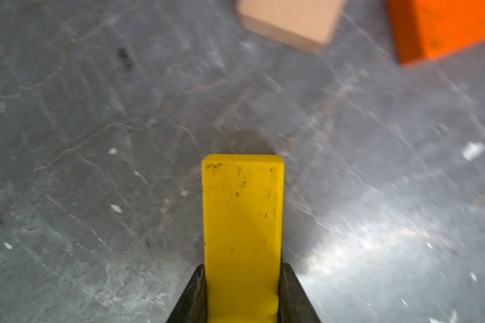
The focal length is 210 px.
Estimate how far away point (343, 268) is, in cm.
9.3
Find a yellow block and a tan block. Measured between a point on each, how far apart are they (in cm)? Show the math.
Yellow block: pixel (243, 180), depth ≈ 7.1 cm
Tan block: pixel (291, 11), depth ≈ 6.3 cm
Difference across the image ≈ 5.1 cm
Depth difference = 7.1 − 6.3 = 0.8 cm
Total distance = √(difference across the image² + depth difference²) = √(5.1² + 0.8²) = 5.2 cm
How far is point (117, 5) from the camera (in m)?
0.082
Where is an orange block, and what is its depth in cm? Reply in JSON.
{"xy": [445, 17], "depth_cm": 6.0}
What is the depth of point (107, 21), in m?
0.083
